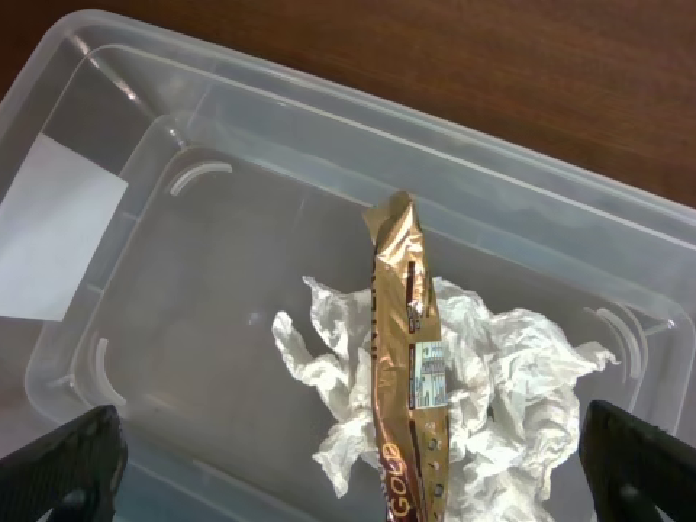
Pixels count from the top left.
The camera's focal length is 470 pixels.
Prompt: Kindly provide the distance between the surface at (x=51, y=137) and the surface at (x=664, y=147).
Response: Just about 0.32 meters.

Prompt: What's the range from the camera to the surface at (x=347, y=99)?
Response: Its depth is about 0.19 meters.

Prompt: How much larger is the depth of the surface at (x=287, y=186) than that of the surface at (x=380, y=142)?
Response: I'd say 0.08 meters.

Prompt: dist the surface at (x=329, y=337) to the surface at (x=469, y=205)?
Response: Straight line: 0.10 meters.

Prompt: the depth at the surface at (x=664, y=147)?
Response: That's 0.27 meters.

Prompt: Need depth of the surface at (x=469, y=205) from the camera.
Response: 0.23 meters, roughly.

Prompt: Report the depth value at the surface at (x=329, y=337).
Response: About 0.24 meters from the camera.

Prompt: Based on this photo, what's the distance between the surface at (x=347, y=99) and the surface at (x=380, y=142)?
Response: Estimated: 0.02 meters.

